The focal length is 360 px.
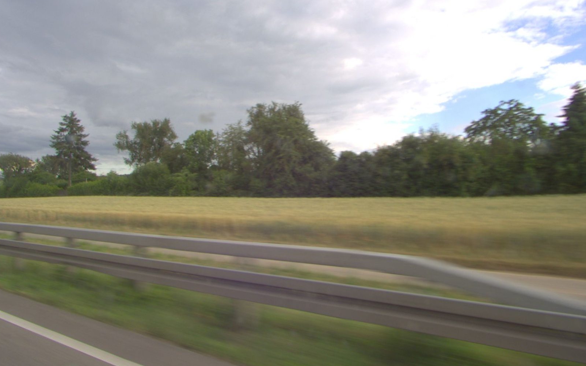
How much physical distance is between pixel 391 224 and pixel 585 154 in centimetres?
2496

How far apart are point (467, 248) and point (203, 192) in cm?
4139

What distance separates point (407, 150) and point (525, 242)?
24.8m

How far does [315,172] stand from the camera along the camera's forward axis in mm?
40585

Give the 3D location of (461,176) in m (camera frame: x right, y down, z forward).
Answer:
(14.59, -0.51, 31.12)

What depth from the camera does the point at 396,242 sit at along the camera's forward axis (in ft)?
41.7

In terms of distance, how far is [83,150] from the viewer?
70135 mm

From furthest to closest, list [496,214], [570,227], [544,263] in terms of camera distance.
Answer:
[496,214] → [570,227] → [544,263]

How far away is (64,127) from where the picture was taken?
66705mm

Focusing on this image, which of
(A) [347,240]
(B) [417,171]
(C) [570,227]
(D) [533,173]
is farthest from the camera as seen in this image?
(B) [417,171]

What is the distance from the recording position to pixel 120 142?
72.1 m

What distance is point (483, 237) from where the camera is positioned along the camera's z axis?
1141cm

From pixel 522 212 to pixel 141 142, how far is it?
2908 inches

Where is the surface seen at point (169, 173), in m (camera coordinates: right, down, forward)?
(-19.00, -1.38, 55.32)

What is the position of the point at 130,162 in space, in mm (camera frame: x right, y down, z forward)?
(-33914, -4155, 75230)

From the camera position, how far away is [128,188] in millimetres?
59071

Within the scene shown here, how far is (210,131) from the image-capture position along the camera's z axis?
199 ft

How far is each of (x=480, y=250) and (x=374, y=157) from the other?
27303 mm

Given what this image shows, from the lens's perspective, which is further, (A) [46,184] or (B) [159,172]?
(A) [46,184]

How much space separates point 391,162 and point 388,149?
1545 millimetres

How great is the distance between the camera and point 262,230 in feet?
52.5

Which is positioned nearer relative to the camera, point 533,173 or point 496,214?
point 496,214

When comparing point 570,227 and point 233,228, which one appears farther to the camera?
point 233,228
